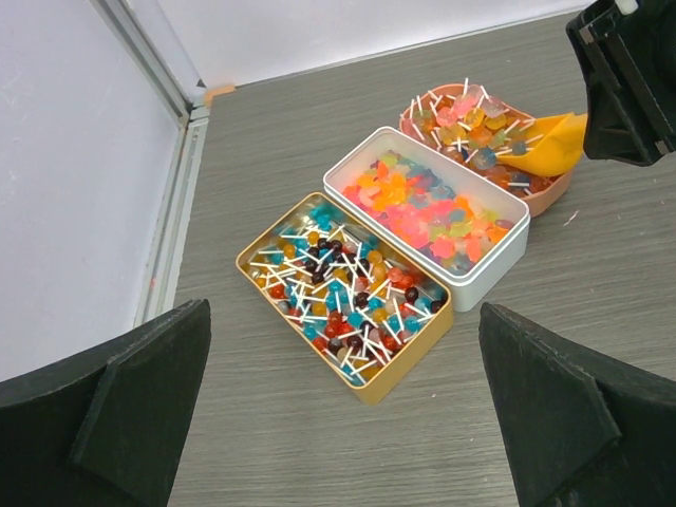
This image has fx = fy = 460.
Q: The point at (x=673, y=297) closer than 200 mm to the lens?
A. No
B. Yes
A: A
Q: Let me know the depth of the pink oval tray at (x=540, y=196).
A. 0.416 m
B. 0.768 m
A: A
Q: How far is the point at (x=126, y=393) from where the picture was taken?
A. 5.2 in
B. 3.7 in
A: B
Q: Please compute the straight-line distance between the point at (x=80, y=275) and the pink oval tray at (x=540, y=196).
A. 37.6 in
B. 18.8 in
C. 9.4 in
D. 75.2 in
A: B
